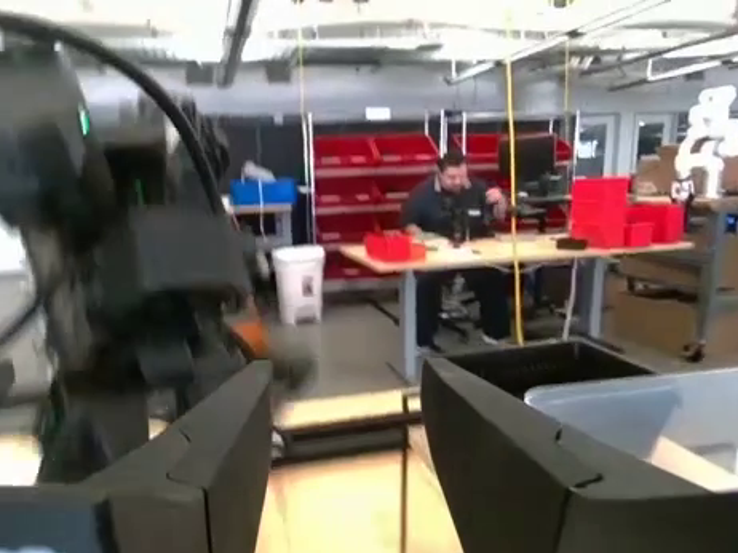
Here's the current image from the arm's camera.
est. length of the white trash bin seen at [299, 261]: 54.2 centimetres
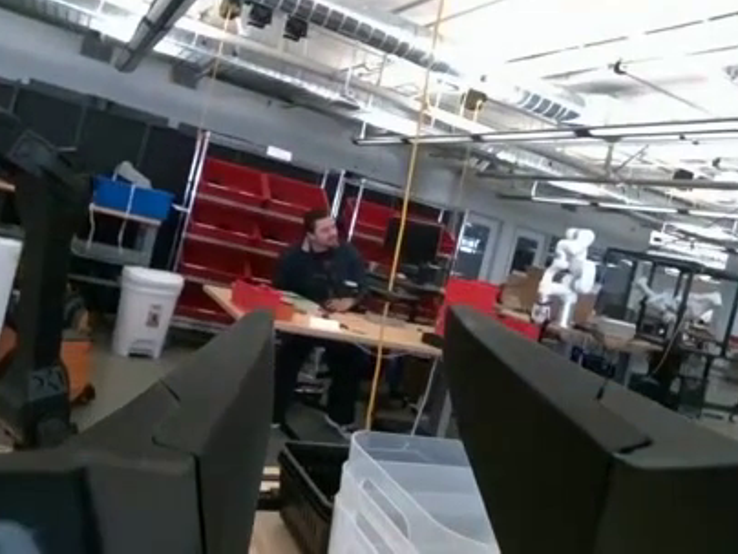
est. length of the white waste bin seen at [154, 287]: 55.5 centimetres
